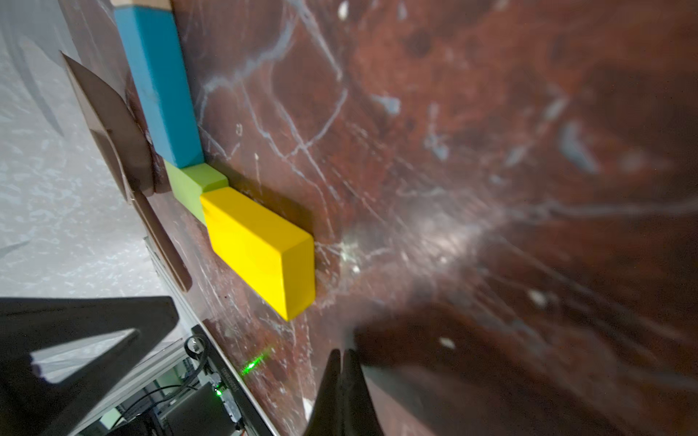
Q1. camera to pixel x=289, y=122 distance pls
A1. I'd say 7.6 centimeters.

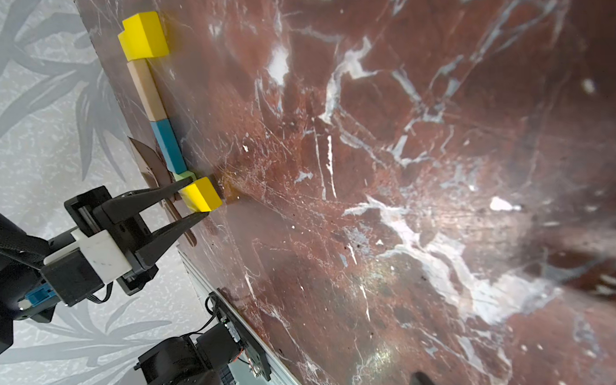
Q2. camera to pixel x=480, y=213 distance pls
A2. I'd say 10.0 centimeters.

